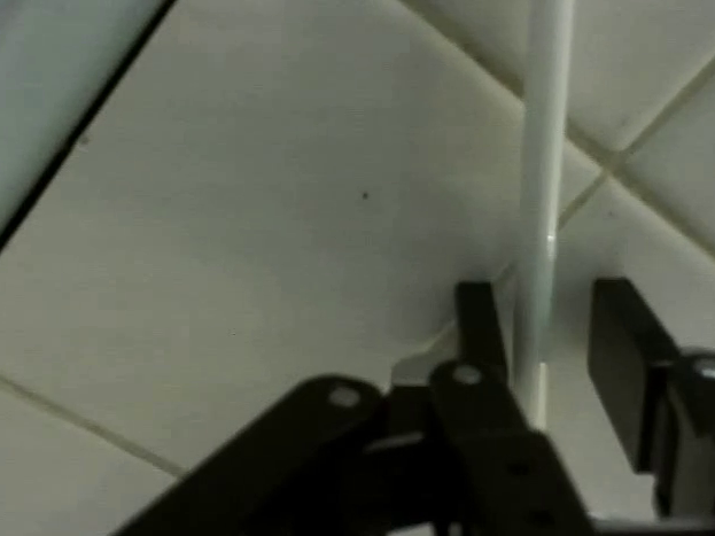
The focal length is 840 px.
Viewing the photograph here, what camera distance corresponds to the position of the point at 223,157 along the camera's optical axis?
15.4 centimetres

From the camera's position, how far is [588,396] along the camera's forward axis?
0.181m

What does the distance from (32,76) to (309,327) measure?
0.069 metres

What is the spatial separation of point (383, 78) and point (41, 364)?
92 millimetres

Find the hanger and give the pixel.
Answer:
(546, 101)

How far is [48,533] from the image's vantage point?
0.654 feet

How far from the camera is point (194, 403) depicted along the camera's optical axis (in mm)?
181

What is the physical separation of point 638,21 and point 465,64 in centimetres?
3.1

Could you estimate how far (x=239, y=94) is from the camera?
0.486ft

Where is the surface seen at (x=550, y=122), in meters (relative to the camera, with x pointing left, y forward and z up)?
(-0.034, 0.148, 0.026)

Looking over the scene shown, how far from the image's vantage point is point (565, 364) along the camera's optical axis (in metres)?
0.177

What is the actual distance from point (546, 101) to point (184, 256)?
0.074m

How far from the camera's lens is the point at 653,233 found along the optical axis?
0.533 feet

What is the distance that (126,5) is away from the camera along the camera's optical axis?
14.2 centimetres

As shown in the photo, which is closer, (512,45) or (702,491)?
(702,491)

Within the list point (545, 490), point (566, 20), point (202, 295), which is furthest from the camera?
point (202, 295)

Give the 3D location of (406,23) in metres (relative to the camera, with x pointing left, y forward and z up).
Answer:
(-0.008, 0.142, 0.042)

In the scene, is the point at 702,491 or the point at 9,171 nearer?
the point at 702,491
